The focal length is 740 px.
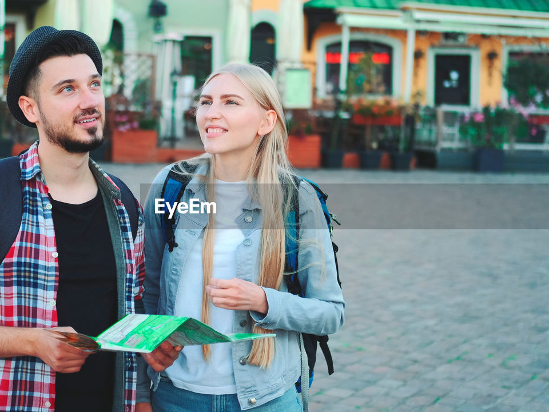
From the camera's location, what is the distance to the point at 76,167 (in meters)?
2.03

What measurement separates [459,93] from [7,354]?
20930mm

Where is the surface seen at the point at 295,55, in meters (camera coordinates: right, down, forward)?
(0.48, -3.45, 16.99)

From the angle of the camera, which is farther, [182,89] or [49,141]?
[182,89]

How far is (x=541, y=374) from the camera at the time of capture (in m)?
4.55

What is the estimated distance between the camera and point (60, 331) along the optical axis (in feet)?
5.51

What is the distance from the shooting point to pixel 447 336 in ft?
17.2

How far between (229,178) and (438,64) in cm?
2007

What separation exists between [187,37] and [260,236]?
715 inches

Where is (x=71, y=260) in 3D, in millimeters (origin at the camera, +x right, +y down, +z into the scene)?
(-540, 145, 1949)

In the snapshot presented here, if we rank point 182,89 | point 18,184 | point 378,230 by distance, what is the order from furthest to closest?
point 182,89 → point 378,230 → point 18,184

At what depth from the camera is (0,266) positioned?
182 centimetres

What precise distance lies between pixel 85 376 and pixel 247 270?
53 centimetres

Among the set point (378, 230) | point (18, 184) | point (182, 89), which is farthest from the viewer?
point (182, 89)

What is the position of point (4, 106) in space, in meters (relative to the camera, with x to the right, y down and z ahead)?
(-5.54, -2.05, 14.98)

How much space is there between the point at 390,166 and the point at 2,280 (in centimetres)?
1535

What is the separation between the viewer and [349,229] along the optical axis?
30.3ft

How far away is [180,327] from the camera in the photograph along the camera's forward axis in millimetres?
1708

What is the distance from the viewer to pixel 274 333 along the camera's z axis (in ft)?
6.98

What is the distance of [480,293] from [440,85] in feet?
52.1

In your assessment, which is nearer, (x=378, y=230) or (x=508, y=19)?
(x=378, y=230)

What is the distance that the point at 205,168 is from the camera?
2.28 meters

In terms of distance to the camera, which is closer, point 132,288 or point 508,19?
point 132,288
